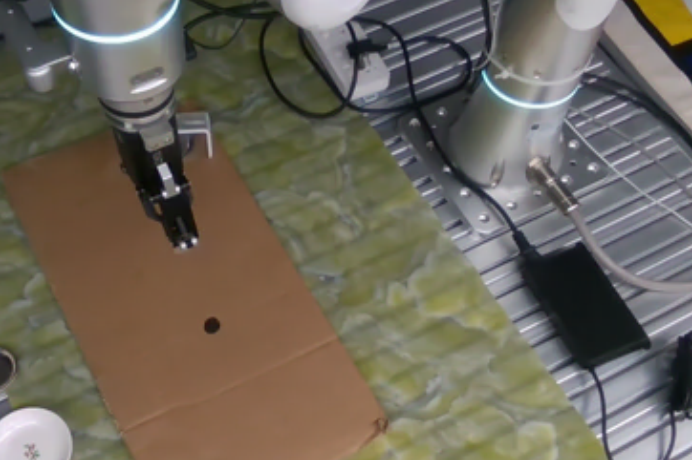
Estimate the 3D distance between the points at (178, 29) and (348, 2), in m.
0.156
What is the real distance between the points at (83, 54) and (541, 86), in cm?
58.2
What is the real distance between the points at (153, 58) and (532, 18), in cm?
47.6
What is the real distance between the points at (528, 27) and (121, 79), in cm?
50.1
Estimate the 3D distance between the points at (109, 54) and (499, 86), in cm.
55.7
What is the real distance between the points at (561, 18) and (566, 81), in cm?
11.3
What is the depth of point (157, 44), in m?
0.715
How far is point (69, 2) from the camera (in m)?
0.663
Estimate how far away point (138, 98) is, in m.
0.753
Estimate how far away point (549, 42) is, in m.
0.998
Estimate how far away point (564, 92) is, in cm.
108.2
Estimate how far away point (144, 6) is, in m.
0.671
